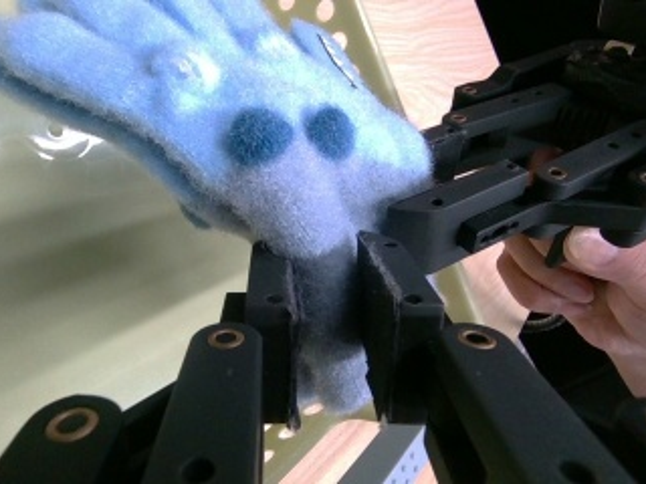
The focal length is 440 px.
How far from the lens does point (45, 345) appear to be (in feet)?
0.46

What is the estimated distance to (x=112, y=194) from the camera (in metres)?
0.17

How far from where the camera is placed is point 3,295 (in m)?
0.14

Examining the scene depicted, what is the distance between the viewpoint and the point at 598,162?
0.12 m

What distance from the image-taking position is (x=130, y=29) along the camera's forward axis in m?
0.08

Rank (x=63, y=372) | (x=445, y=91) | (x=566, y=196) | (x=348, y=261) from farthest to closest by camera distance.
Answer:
(x=445, y=91) > (x=63, y=372) > (x=566, y=196) > (x=348, y=261)

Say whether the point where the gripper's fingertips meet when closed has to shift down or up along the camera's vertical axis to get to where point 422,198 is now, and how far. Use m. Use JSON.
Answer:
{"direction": "up", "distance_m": 0.019}

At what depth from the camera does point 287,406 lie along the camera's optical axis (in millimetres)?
77

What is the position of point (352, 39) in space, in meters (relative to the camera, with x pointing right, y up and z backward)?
(0.012, 0.086, -0.187)

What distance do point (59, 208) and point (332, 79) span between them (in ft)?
0.37

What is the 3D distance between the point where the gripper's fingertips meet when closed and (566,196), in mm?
68

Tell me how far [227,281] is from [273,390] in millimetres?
132

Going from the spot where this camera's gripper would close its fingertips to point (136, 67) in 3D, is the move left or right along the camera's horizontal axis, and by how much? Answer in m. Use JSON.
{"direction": "left", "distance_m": 0.035}

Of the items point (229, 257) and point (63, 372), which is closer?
point (63, 372)

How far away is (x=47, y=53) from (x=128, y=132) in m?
0.02

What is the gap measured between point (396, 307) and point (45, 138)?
5.94 inches

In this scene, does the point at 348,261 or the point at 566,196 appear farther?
the point at 566,196

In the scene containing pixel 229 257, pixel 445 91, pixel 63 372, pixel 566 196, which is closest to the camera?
pixel 566 196

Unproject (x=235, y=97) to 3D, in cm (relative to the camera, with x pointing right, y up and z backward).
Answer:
(-1.8, 2.9, -8.7)

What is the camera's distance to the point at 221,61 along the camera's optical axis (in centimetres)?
8.9

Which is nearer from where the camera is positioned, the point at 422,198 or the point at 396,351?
the point at 396,351

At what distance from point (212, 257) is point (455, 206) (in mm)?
120

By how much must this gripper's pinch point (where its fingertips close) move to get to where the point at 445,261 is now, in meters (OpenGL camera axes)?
(0.033, 0.002, -0.010)

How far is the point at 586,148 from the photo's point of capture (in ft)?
0.43

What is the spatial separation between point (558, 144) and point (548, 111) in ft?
0.05

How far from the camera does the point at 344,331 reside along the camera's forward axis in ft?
0.31

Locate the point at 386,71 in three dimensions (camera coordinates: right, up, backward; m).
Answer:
(0.026, 0.071, -0.186)
